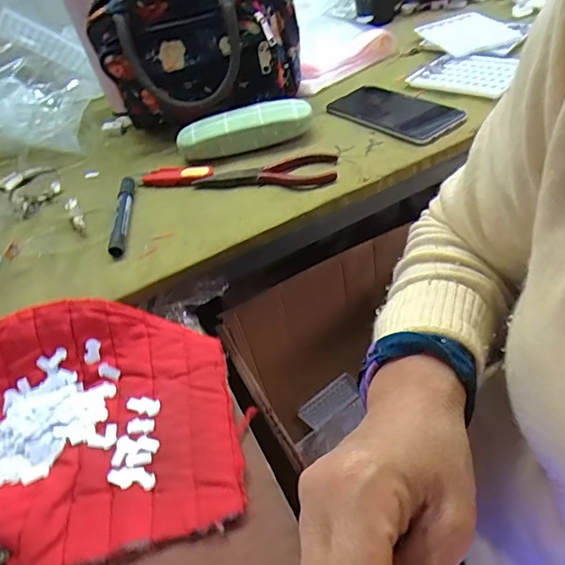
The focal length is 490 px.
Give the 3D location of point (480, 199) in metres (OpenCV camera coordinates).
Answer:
(0.131, -0.055, 0.321)

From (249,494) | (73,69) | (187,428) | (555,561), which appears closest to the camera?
(555,561)

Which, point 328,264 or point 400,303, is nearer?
point 400,303

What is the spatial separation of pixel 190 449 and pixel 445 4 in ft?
2.784

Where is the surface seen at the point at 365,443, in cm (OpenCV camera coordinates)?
(3.3, 6.5, 19.7)

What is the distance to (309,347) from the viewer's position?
32.96 inches

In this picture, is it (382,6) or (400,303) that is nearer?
(400,303)

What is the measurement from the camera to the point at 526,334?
0.827 ft

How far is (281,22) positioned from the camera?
58.6 centimetres

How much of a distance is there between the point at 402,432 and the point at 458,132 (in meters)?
0.400

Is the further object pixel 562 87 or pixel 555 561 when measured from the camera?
pixel 555 561

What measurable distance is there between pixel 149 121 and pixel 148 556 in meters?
0.541

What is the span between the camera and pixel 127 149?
2.166ft

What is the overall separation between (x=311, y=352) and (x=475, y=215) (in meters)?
0.550

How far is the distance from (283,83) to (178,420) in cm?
45.9

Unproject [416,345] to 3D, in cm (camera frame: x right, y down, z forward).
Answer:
(7.4, 3.5, 26.9)

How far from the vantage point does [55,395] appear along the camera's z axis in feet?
1.292

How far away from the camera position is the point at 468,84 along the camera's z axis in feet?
1.919

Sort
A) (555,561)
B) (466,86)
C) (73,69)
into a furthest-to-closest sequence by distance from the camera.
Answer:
1. (73,69)
2. (466,86)
3. (555,561)

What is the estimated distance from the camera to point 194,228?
1.580 feet

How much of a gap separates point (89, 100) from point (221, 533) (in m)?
0.717

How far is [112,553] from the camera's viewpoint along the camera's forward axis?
0.301 meters

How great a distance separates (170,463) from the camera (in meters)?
0.338
